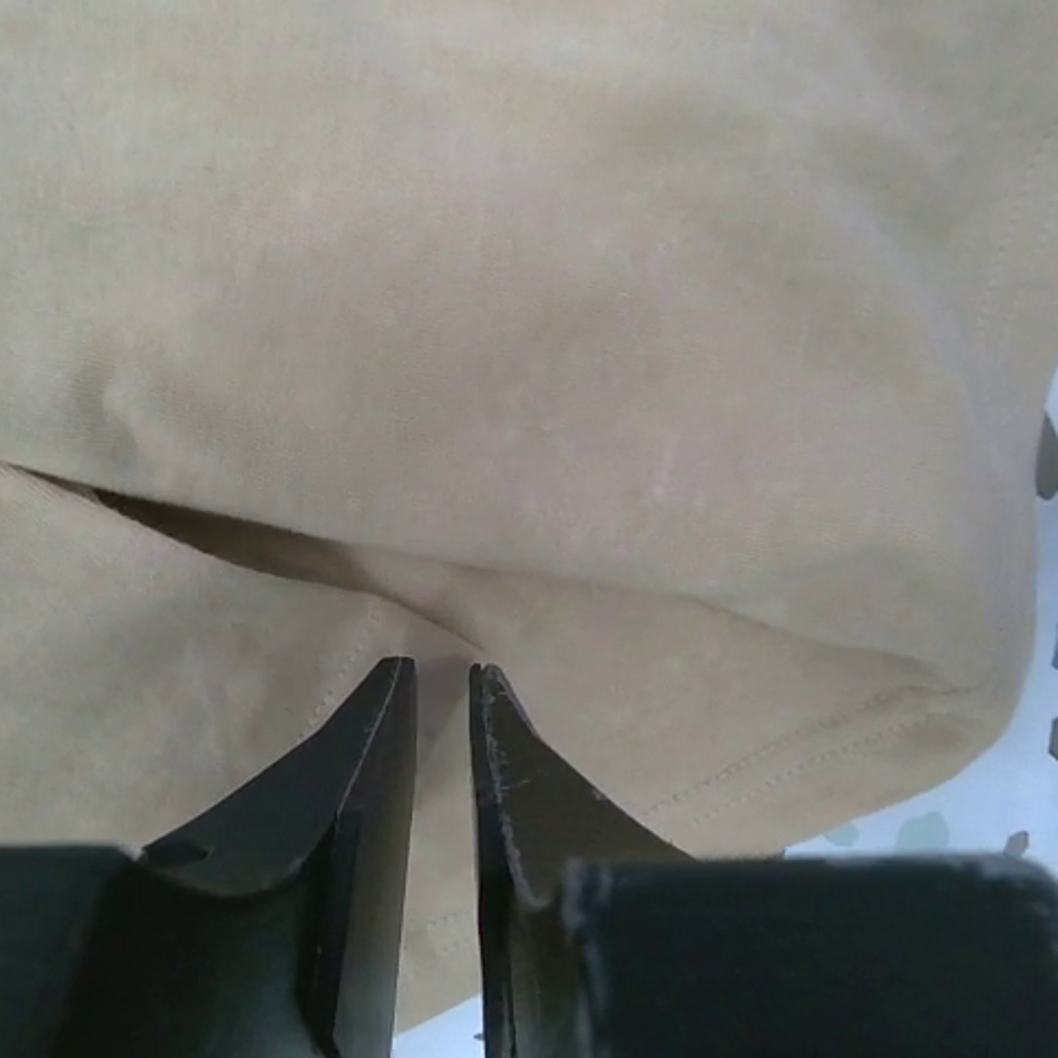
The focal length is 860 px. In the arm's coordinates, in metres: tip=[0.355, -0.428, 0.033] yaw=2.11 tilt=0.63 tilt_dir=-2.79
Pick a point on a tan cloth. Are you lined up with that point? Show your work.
Tan cloth: at (589, 342)
Spot straight below the gripper: (435, 656)
Offset right in the image ≈ 0.024 m
Offset up in the image ≈ 0.056 m
Image right, in the arm's axes = (cos(yaw), sin(yaw)) = (cos(2.11), sin(2.11)) = (-0.513, 0.858)
Image up, in the arm's axes = (-sin(yaw), cos(yaw)) = (-0.858, -0.513)
Move = offset right × image right + offset up × image up = 0.024 × (-0.513, 0.858) + 0.056 × (-0.858, -0.513) = (-0.060, -0.008) m
New position = tip + move = (0.355, -0.428) + (-0.060, -0.008) = (0.295, -0.436) m
Distance to move = √((-0.060)² + (-0.008)²) = 0.061 m
Lined up (within 0.02 m)? 0.061 ≥ 0.02, so no
